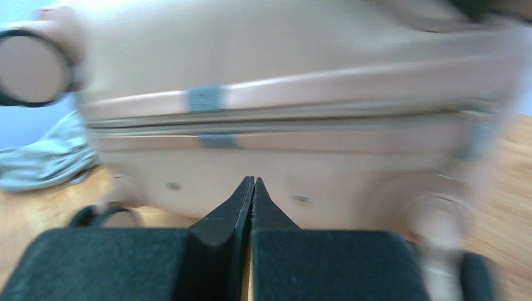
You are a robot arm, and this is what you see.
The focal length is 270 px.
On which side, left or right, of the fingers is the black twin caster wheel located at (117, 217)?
Left
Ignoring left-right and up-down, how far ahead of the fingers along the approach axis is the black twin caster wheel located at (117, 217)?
Around 3.6 cm
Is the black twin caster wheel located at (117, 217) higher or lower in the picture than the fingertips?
Lower
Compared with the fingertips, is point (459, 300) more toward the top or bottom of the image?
Bottom
